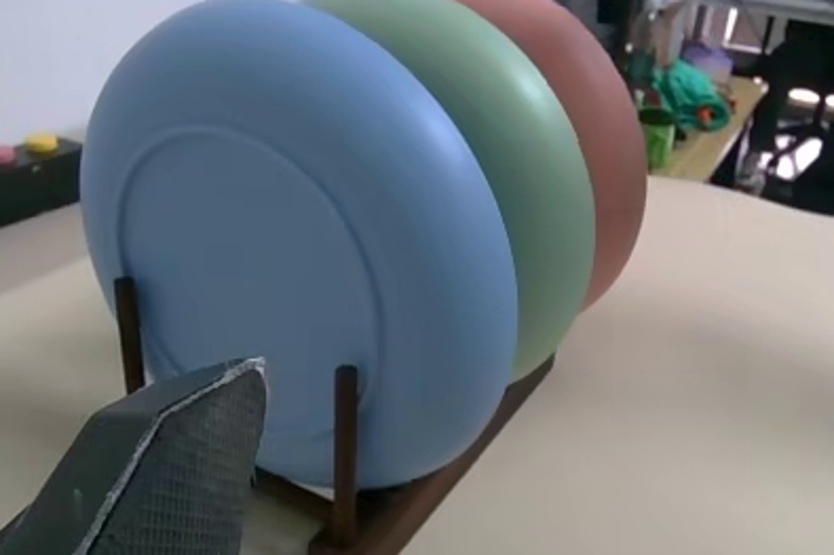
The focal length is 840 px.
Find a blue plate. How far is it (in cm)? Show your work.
Location: (294, 205)
Edges: (171, 18), (431, 470)
Size in pixels = √((431 - 171)² + (470 - 18)²) = 521 px
True size ≈ 16.6 cm
Distance = focal length × true size / size in pixels = 840 × 16.6 / 521 = 26.8 cm
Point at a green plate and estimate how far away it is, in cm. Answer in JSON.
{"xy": [486, 83], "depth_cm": 27.1}
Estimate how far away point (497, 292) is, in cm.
25.1
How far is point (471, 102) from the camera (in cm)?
26.9
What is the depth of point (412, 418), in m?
0.26
